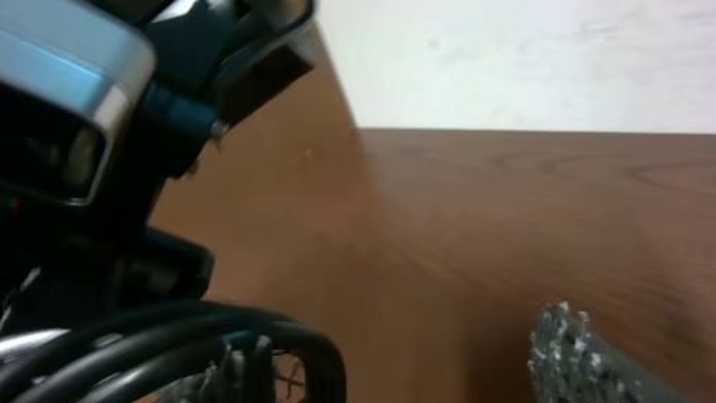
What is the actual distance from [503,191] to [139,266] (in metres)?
0.514

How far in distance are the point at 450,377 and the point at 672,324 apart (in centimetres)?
16.6

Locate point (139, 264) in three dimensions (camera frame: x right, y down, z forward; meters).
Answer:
(-0.064, 0.018, 0.141)

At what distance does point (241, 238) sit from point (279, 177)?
270 millimetres

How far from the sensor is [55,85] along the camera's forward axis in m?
0.085

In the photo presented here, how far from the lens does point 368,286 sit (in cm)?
51.5

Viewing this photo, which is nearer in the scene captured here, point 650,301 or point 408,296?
point 650,301

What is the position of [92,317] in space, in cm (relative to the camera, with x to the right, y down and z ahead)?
(-6.9, 3.0, 12.5)

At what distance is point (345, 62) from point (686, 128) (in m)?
0.705

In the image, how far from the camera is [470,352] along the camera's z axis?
0.375 m

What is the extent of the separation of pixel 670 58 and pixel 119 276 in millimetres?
607

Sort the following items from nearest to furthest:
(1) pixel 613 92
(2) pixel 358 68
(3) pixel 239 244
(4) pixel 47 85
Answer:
(4) pixel 47 85
(1) pixel 613 92
(3) pixel 239 244
(2) pixel 358 68

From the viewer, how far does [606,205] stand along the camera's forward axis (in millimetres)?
476

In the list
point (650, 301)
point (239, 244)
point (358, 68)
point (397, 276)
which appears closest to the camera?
point (650, 301)

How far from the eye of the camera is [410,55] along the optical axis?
86.6 centimetres

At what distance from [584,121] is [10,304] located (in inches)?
26.75

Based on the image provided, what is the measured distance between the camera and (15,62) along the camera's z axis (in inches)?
3.24

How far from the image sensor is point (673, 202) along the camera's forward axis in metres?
0.438

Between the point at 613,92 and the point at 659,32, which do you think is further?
the point at 613,92

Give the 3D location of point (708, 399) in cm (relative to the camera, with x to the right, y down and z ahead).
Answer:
(21.1, 11.9, 26.9)

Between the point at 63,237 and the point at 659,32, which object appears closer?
the point at 63,237

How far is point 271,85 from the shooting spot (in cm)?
18.1

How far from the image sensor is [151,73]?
96 millimetres
